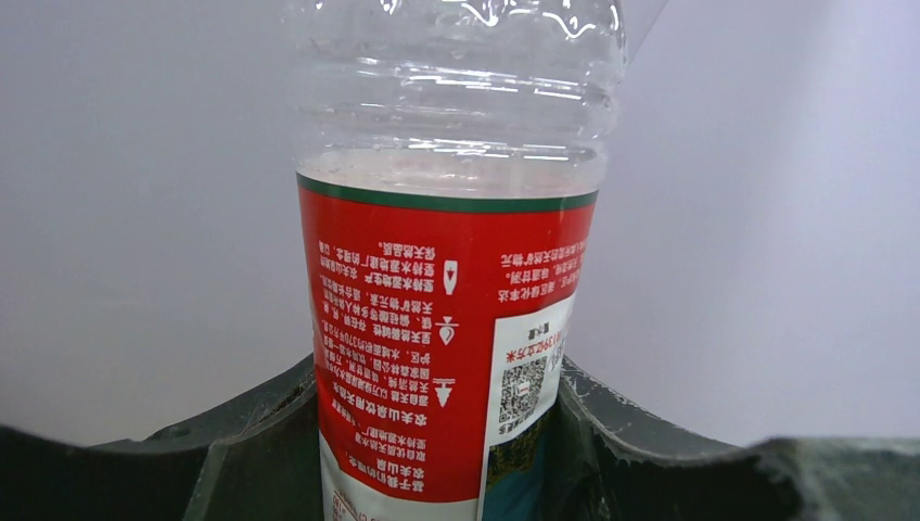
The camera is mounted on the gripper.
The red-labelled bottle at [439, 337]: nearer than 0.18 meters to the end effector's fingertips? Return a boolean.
true

